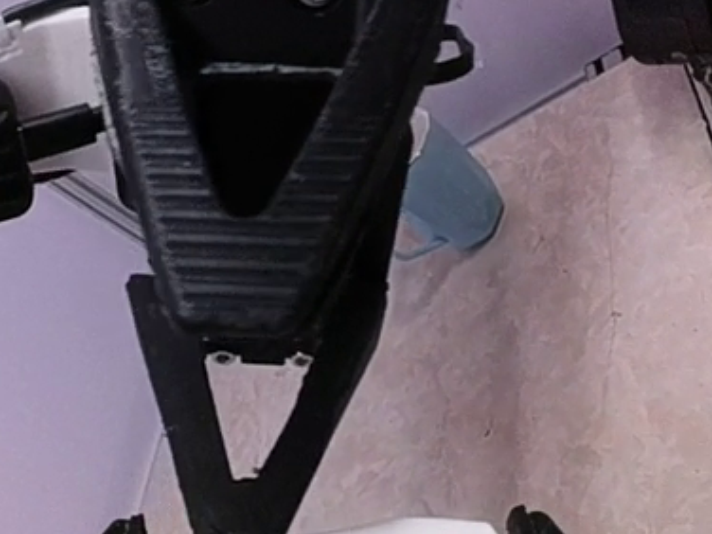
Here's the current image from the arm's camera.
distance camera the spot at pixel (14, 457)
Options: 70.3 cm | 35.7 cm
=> 70.3 cm
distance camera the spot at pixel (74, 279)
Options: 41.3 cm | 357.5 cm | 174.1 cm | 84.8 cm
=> 84.8 cm
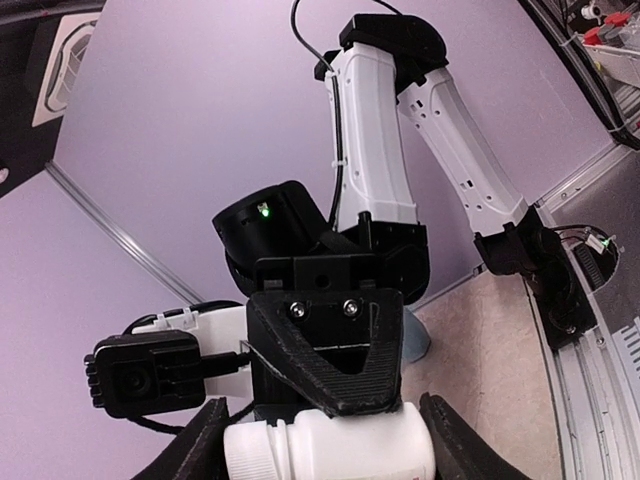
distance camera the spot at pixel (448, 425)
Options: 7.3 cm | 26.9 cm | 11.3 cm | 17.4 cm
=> 7.3 cm
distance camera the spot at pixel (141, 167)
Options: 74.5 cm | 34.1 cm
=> 74.5 cm
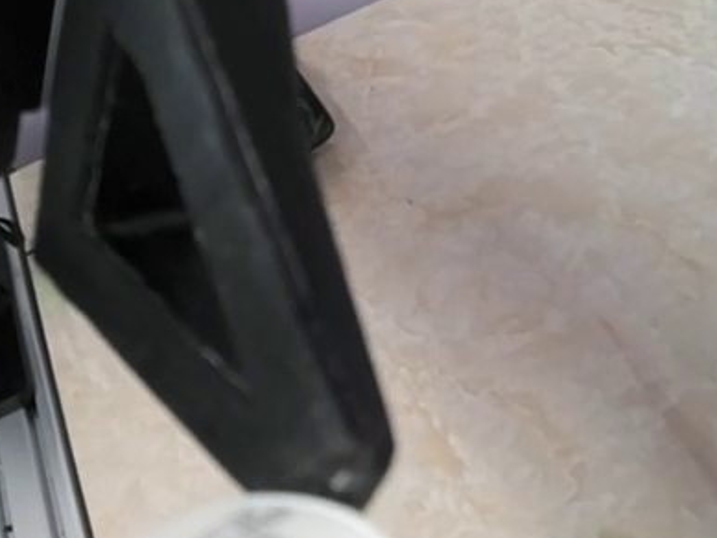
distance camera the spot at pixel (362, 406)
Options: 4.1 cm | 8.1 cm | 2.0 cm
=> 8.1 cm
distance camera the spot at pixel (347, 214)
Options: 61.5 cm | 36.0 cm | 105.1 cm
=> 61.5 cm
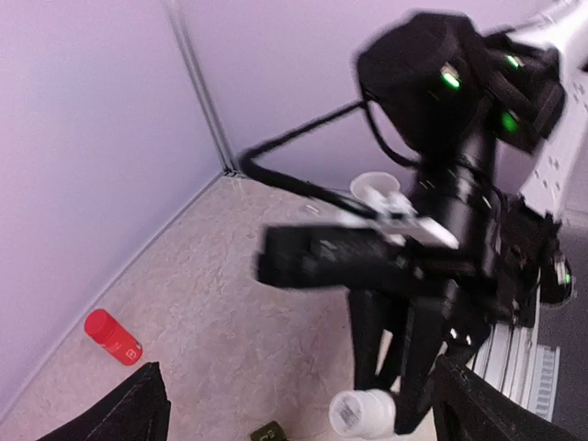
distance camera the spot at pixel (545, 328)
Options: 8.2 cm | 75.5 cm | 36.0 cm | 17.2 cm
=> 36.0 cm
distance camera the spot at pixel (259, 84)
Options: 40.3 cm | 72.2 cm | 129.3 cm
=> 72.2 cm
